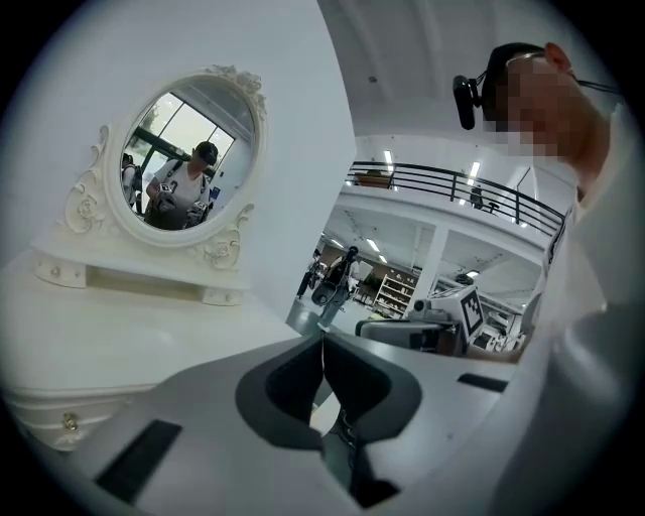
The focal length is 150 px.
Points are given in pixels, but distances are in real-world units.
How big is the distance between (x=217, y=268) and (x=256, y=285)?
249mm

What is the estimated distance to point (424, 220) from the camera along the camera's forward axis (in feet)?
7.53

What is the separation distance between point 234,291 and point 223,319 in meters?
0.12

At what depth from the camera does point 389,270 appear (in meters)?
4.67

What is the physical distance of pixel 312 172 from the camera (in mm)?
822

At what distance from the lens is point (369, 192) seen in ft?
9.28

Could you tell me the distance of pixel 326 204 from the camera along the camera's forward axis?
103.8 cm

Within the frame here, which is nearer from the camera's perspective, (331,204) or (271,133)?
(271,133)

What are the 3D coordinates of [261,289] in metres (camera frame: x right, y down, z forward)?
(-0.337, 0.173, 0.809)

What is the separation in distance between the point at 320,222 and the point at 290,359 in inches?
41.04

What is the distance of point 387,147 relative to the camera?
376.1cm

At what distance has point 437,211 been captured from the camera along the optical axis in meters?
2.20

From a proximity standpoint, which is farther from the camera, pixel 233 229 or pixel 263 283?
pixel 263 283

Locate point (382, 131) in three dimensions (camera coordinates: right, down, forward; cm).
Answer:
(168.0, -354.0, 333.3)

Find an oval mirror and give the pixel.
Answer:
[185, 151]

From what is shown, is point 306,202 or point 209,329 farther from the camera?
point 306,202

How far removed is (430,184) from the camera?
2.52m

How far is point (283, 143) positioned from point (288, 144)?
0.03m
